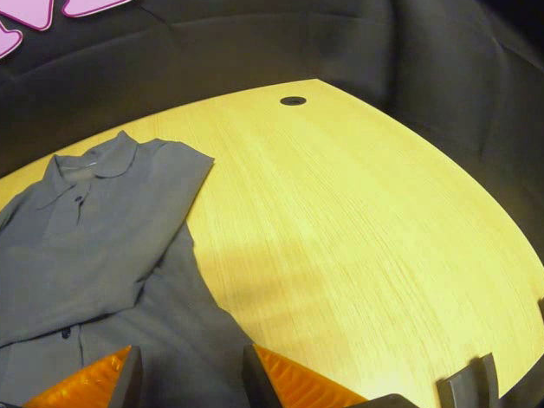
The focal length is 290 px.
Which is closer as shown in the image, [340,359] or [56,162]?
[340,359]

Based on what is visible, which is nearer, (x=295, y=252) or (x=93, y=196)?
(x=295, y=252)

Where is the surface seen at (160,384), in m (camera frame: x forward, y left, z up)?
(0.153, 0.072, -0.153)

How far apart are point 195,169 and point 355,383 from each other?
0.326 meters

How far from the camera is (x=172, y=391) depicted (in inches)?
5.87

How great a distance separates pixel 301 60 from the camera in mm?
596

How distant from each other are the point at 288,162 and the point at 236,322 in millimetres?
247

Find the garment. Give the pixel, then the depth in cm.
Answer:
[77,261], 23.2 cm

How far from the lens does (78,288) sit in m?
0.195

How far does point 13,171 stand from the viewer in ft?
1.576

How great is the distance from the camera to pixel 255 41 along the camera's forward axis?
0.516 m

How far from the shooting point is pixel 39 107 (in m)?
0.408

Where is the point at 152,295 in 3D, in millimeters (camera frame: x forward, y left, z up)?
(209, 99, -90)

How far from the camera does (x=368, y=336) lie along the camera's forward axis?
191 mm

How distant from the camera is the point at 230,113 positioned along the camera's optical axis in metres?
0.521

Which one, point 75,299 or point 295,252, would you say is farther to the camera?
point 295,252

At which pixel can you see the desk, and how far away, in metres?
(363, 217), 0.290 metres

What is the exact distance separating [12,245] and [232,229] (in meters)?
0.359

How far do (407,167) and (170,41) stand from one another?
491 millimetres
